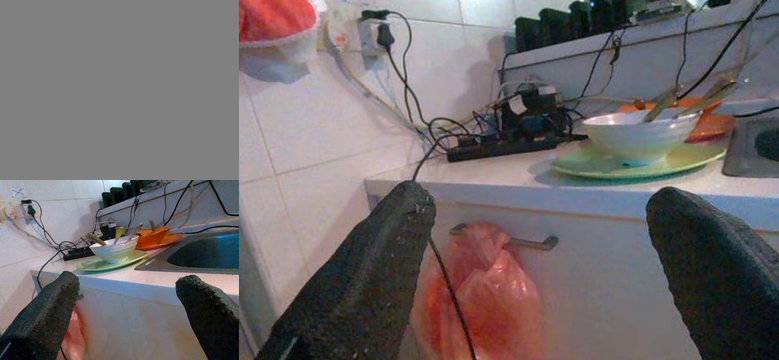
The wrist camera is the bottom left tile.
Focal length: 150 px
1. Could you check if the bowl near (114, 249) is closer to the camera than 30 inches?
Yes
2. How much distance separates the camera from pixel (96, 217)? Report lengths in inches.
40.5
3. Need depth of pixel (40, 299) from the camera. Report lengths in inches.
2.7
